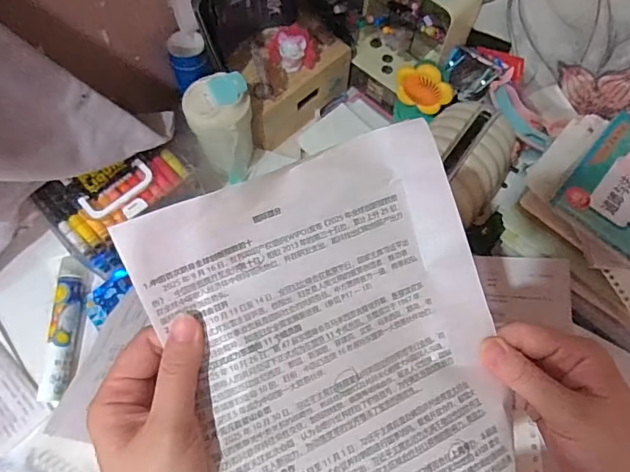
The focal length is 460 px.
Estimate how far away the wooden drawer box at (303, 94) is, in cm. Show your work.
Endpoints: (242, 73), (351, 54)
Real span ≈ 17.8 cm
Span in the image = √((351 − 242)² + (73 − 54)²) = 111 px
Distance from the camera = focal length × real span / span in the image = 460 × 17.8 / 111 = 73.8 cm
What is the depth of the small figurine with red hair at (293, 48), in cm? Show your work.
Endpoints: (266, 48), (319, 48)
Real span ≈ 7.9 cm
Span in the image = 319 − 266 = 53 px
Distance from the camera = focal length × real span / span in the image = 460 × 7.9 / 53 = 68.6 cm
